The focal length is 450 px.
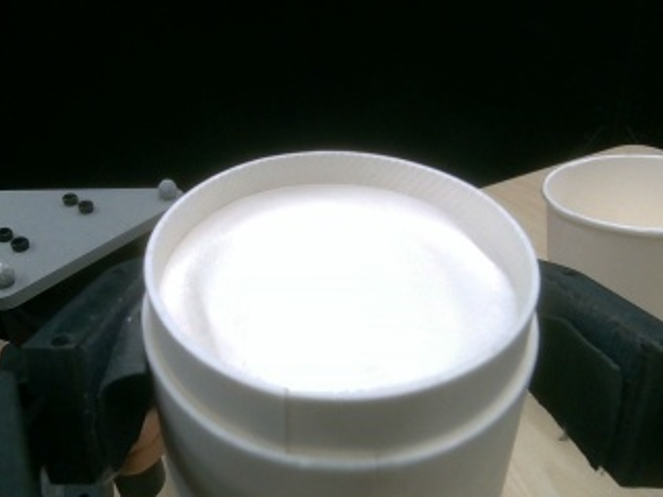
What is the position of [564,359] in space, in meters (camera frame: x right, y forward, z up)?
(0.040, 0.080, -0.019)

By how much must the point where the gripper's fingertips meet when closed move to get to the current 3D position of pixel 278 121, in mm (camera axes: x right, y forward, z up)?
(-103, 756, 254)

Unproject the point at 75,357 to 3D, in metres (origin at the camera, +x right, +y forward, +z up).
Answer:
(-0.037, 0.062, -0.016)

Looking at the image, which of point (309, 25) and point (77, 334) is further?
point (309, 25)

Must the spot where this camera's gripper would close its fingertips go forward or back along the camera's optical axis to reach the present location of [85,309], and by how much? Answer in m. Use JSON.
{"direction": "back", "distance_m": 0.040}

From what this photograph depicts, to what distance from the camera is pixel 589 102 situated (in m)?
1.117

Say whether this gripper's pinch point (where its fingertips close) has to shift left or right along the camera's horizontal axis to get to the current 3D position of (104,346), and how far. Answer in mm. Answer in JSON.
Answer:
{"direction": "left", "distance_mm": 35}

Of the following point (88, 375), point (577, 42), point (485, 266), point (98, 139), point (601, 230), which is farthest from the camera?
point (577, 42)

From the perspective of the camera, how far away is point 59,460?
0.064 m

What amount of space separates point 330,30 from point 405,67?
17.7cm

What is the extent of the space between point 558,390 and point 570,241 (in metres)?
0.183

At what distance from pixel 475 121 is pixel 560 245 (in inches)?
33.55

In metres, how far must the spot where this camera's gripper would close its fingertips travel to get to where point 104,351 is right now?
0.058

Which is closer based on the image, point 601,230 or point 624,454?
point 624,454

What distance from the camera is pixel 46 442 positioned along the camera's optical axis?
0.207 feet

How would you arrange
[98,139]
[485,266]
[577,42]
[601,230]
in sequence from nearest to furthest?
[485,266]
[601,230]
[98,139]
[577,42]

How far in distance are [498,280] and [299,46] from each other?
2.716 ft

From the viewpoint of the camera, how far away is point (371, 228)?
3.60 inches

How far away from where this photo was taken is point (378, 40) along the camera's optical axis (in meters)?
0.869

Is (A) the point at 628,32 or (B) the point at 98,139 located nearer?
(B) the point at 98,139

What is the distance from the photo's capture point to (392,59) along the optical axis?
35.33 inches

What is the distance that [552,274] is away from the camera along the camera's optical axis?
9.0 centimetres

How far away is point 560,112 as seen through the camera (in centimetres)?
110.4

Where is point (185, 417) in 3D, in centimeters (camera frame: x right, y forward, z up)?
(-2.1, 6.2, -2.4)

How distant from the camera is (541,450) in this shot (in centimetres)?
24.3

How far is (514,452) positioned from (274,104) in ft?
2.446

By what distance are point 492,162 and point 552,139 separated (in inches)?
6.53
